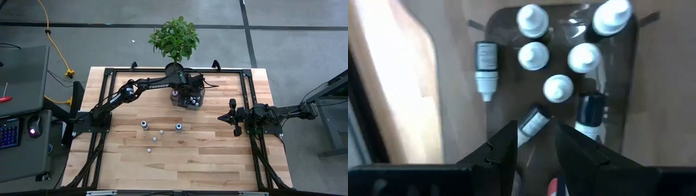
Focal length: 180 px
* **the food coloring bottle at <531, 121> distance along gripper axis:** 2.9 centimeters
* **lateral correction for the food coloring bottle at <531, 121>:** 0.4 centimeters left
